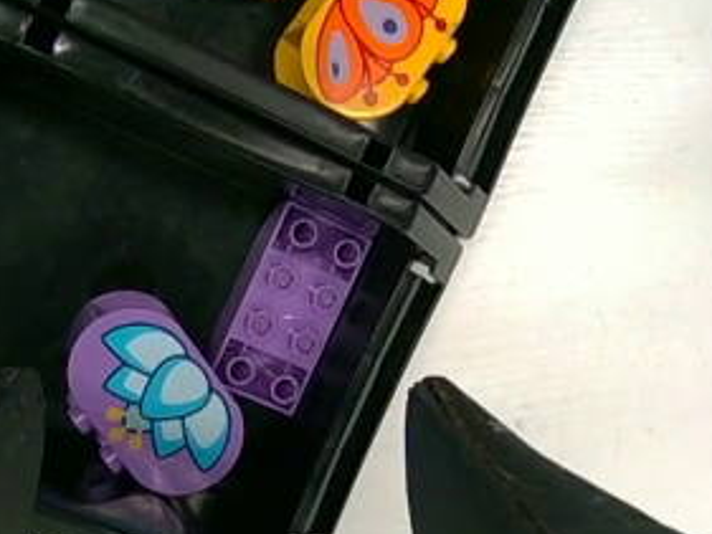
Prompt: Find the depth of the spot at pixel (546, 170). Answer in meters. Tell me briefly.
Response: Roughly 0.361 m from the viewpoint.

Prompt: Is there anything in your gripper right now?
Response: No, the gripper doesn't appear to be holding anything.

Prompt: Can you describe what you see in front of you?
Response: Two black bins sit side by side on a pale surface, with two purple toy bricks in one and a yellow-orange brick with a butterfly-like design in the other.

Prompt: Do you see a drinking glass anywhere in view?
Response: No, there is no drinking glass in view.

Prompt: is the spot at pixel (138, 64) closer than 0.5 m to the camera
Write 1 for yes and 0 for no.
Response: 1

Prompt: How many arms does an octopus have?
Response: Eight arms

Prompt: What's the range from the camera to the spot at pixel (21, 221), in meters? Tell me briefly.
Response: I'd estimate 0.306 m.

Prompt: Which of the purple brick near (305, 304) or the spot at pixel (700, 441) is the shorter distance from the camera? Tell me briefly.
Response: The purple brick near (305, 304) is closer to the camera.

